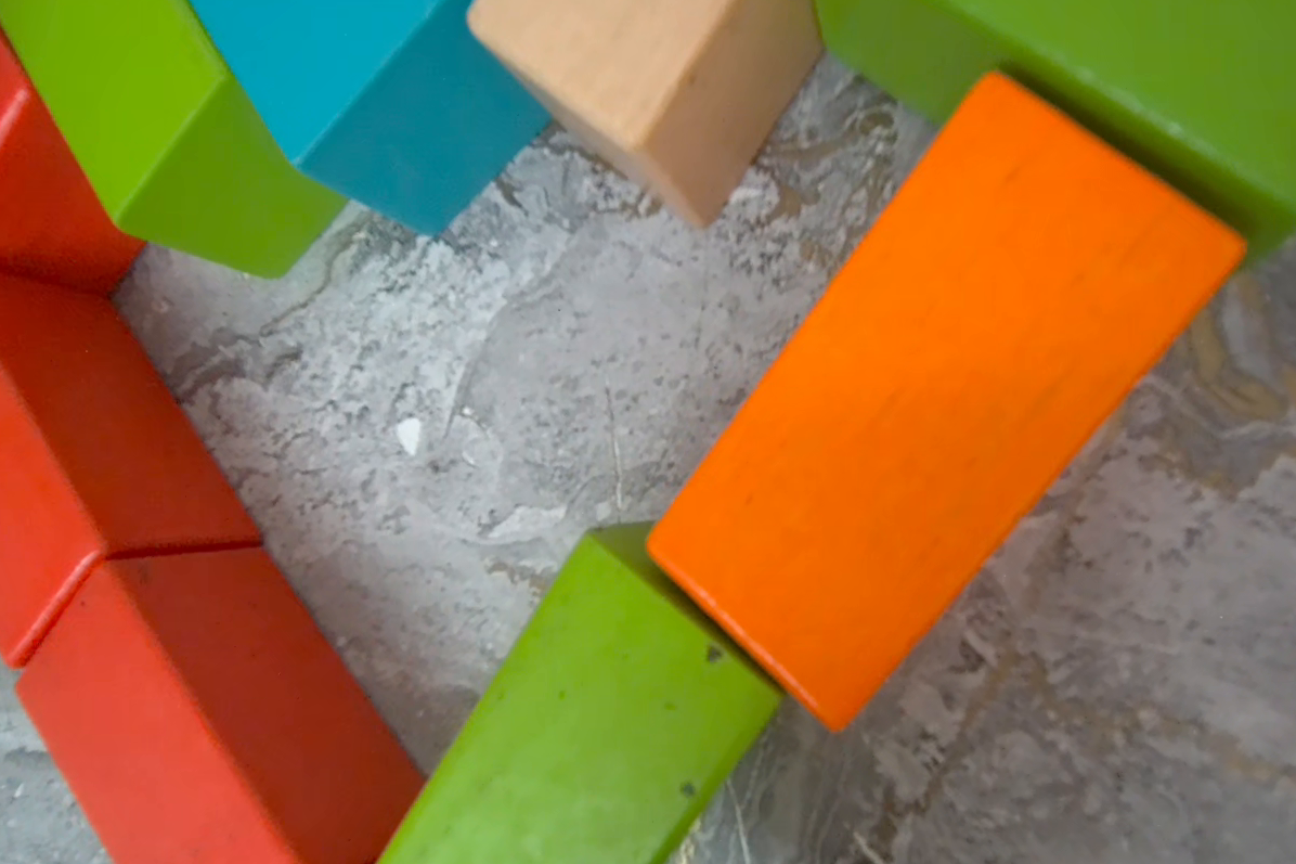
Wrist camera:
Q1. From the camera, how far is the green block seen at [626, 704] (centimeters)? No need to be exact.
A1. 9

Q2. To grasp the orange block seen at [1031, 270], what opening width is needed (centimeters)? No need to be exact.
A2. 3

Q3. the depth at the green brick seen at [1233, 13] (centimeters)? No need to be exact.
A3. 7

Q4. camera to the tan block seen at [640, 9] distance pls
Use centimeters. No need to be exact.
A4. 8

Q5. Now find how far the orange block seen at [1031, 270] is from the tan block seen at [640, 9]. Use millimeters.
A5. 52

